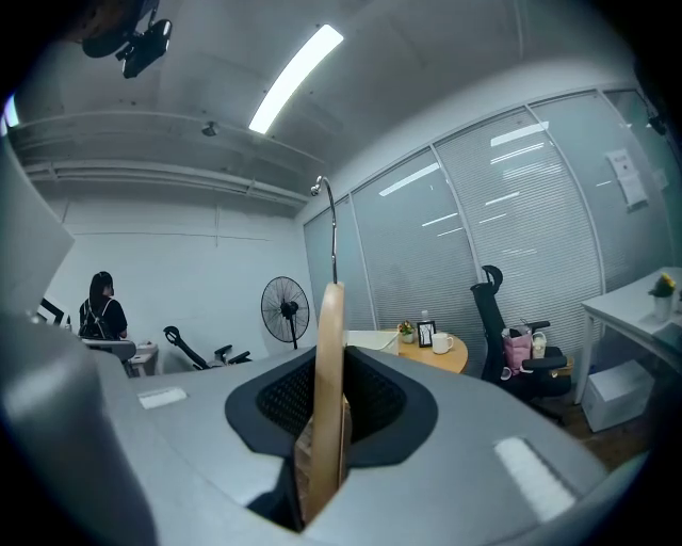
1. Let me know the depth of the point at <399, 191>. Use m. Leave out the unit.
1.48
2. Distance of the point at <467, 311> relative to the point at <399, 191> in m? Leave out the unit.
1.28
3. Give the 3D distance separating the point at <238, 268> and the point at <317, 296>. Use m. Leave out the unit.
1.21
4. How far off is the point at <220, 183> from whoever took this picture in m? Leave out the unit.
1.61
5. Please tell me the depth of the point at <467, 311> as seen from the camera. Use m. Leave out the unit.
1.10
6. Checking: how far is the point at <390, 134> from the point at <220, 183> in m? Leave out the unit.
2.12
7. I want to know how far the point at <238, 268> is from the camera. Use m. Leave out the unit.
2.01
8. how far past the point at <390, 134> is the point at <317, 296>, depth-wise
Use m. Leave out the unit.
0.95
